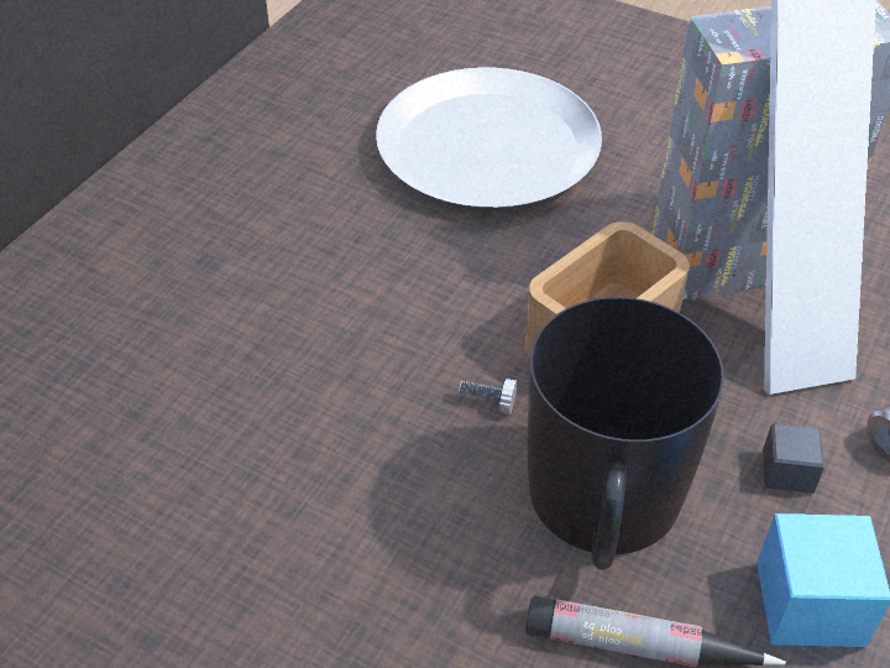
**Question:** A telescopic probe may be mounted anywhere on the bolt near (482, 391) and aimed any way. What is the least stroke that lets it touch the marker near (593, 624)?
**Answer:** 117 millimetres

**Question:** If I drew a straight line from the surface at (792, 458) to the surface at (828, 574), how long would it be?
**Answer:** 83 millimetres

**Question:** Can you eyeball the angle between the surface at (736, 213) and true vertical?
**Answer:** 0°

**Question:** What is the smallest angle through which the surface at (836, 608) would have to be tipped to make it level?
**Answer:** 90°

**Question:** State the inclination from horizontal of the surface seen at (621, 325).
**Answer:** 89°

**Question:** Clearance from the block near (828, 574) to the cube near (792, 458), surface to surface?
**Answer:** 43 millimetres

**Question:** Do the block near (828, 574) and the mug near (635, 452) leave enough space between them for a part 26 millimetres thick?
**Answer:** yes

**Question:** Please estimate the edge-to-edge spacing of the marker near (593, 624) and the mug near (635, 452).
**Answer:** 18 millimetres

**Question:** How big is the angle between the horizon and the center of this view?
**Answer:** 47°

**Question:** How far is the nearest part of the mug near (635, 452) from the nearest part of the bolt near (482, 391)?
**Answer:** 26 millimetres

